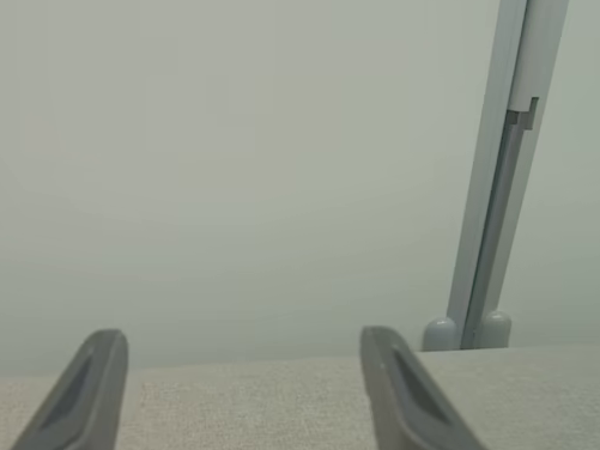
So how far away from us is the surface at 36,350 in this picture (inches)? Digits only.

25.2

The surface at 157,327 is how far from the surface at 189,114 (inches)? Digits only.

9.5

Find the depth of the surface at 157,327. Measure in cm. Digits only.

66.4

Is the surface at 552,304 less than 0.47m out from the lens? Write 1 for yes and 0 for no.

0

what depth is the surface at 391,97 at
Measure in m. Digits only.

0.633

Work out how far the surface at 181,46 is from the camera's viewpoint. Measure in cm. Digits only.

57.6

